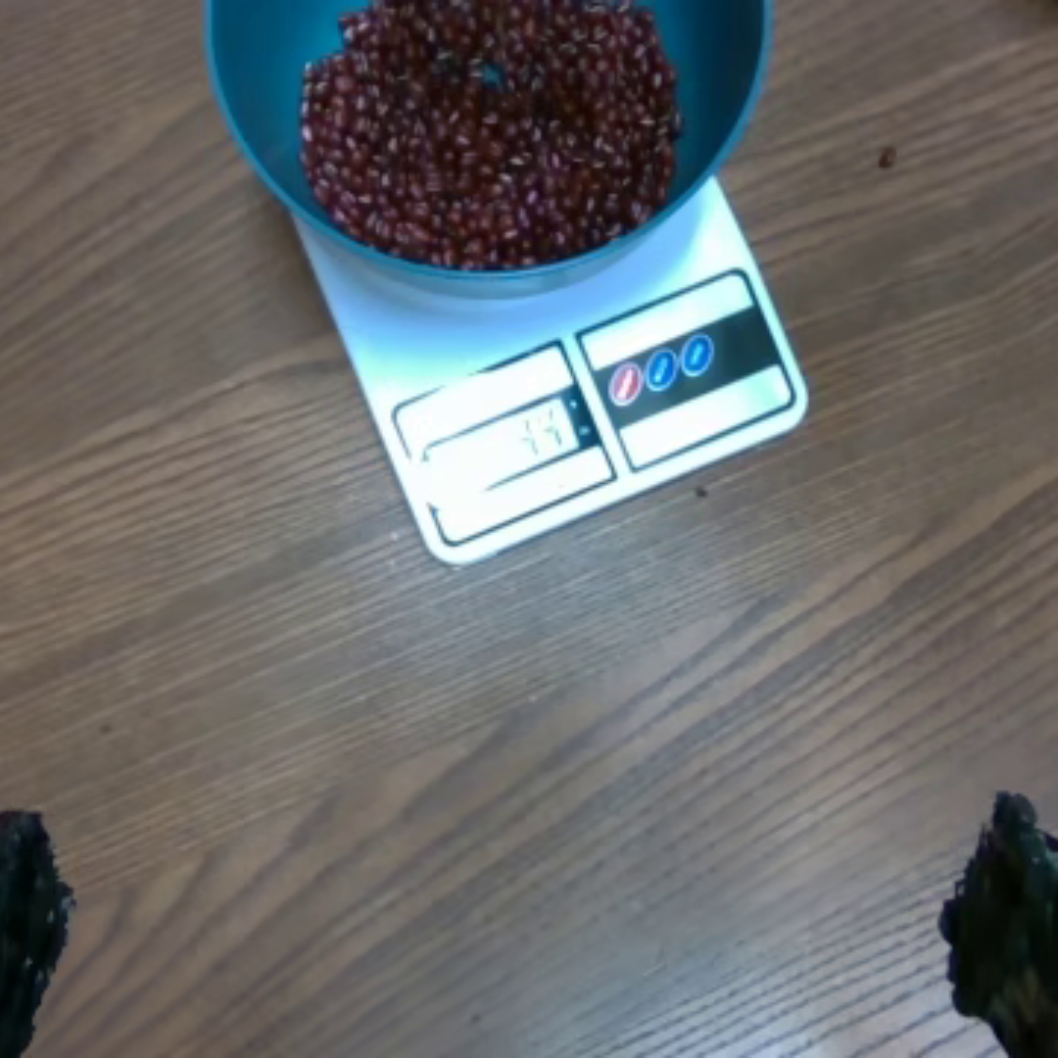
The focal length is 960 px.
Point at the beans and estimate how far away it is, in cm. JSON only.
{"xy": [483, 121], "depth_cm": 32.8}
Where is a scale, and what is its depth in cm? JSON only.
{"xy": [586, 415], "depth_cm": 35.3}
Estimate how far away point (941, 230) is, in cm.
38.1
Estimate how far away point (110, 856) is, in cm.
35.0
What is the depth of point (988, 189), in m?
0.383
